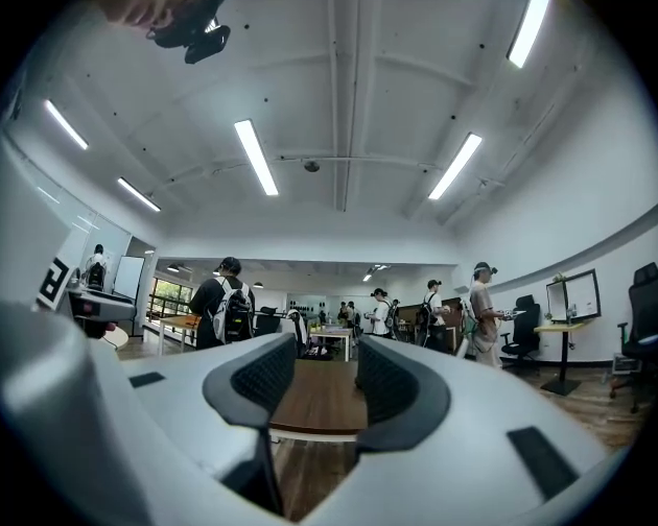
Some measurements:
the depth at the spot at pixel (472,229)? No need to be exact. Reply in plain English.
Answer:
About 2.7 meters.
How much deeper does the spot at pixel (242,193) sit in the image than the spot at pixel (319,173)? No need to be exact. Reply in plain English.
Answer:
About 0.5 meters.
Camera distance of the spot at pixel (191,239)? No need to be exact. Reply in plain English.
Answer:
Looks like 3.4 meters.
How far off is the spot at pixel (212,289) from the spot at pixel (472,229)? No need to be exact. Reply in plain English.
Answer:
Around 4.5 meters, point to point.
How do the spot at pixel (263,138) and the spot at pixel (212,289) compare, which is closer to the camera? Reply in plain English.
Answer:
The spot at pixel (212,289) is closest.
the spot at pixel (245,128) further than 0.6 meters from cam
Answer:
yes
